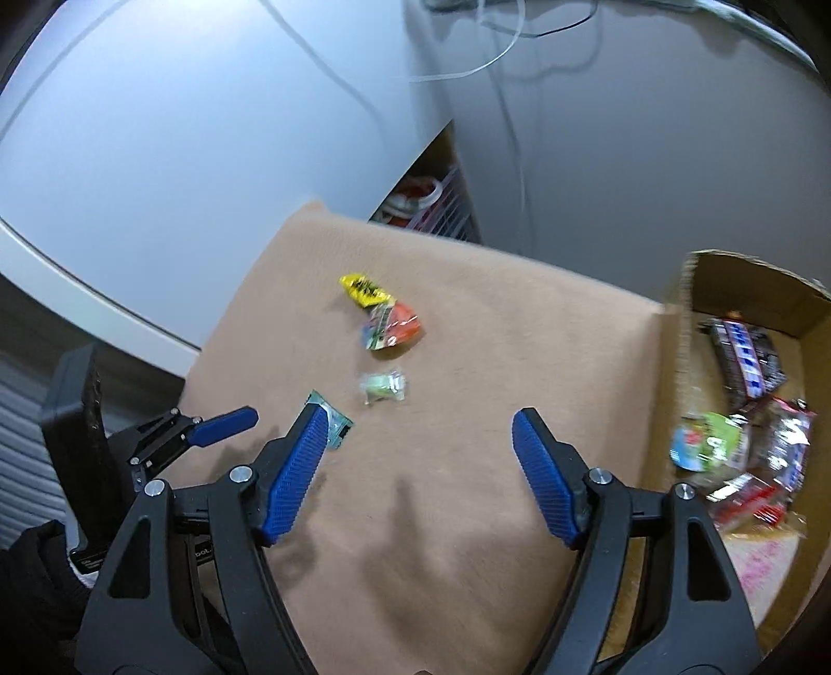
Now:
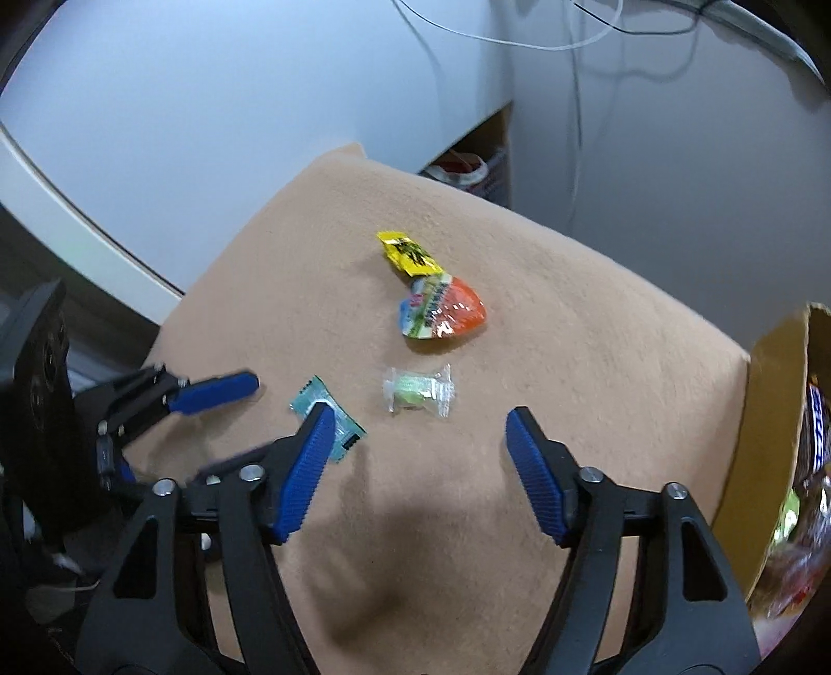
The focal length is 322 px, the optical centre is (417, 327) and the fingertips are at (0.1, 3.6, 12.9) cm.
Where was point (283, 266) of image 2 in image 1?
[276, 315]
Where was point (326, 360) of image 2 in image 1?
[318, 380]
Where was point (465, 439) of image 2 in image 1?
[418, 416]
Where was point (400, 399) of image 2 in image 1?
[372, 394]
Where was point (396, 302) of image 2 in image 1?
[360, 327]
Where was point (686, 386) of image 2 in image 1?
[594, 346]
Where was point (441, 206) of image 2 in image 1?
[385, 246]
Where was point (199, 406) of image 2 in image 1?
[212, 439]
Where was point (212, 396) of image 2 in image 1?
[221, 430]
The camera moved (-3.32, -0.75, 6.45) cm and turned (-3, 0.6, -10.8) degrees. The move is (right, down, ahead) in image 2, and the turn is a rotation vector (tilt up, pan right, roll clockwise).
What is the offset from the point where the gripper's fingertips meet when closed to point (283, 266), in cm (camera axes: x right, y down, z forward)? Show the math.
In image 1: (276, 315)
Lens distortion: small
With the camera's turn undone = (276, 315) rotated by (3, -0.6, 10.8) degrees = (278, 271)
Shift in x = 278 − 283 = -5 px, too small to triangulate
Estimated depth ≈ 23.2 cm
Right of the camera ≈ -10.4 cm
Down from the camera ≈ -4.8 cm
Offset = (right, down, depth) − fingertips = (-10.4, -4.8, 23.2) − (0.1, 3.6, 12.9) = (-10.5, -8.4, 10.3) cm
If I closed now, would that point be between the fingertips? no
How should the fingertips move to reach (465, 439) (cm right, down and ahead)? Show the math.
In image 1: (418, 416)
Lens distortion: small
With the camera's turn undone = (418, 416) rotated by (3, -0.6, 10.8) degrees = (400, 397)
Shift in x = 400 − 465 = -65 px
Pixels from centre = 400 − 417 = -17 px
Depth = (focal length × move right − pixels from centre × move ahead) / shift = (322 × (-3.32) − (-17) × 6.45) / (-65) = (-1069.04 − (-109.65)) / (-65) = -959.39 / (-65) = 14.8 cm
Right of the camera ≈ 2.3 cm
Down from the camera ≈ 5.4 cm
Offset = (right, down, depth) − fingertips = (2.3, 5.4, 14.8) − (0.1, 3.6, 12.9) = (2.2, 1.8, 1.9) cm
If I closed now, would that point be between the fingertips? no
